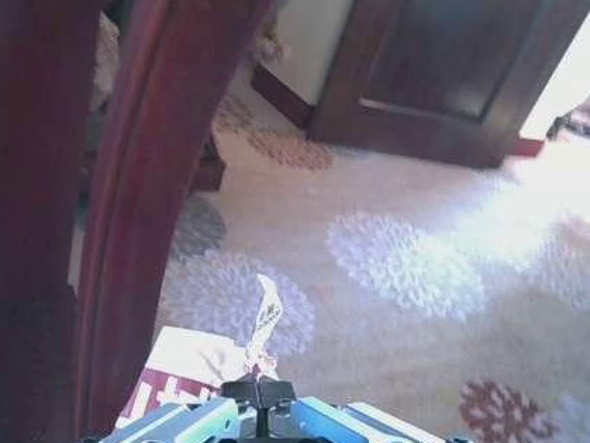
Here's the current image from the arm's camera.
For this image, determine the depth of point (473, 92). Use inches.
About 82.5 inches.
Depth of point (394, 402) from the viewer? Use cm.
About 100.6 centimeters.
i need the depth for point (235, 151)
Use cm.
About 169.8 centimeters.
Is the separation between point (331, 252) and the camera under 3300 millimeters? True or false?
True.
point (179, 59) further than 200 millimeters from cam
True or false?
True.
